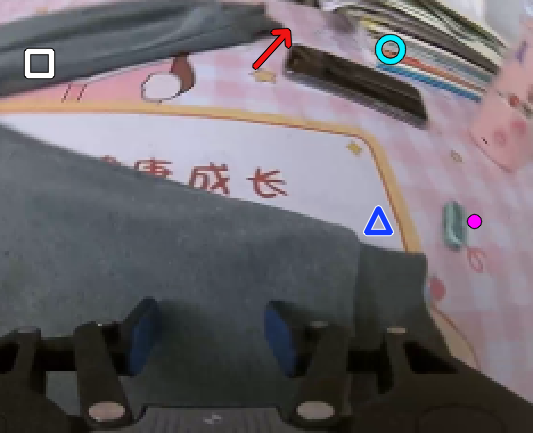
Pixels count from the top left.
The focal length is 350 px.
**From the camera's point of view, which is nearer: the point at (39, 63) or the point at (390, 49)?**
the point at (39, 63)

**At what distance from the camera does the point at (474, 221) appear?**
26.6 cm

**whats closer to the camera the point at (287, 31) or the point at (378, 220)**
the point at (378, 220)

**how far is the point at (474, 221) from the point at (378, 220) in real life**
10.5 cm

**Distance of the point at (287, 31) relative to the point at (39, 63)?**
29.2 cm

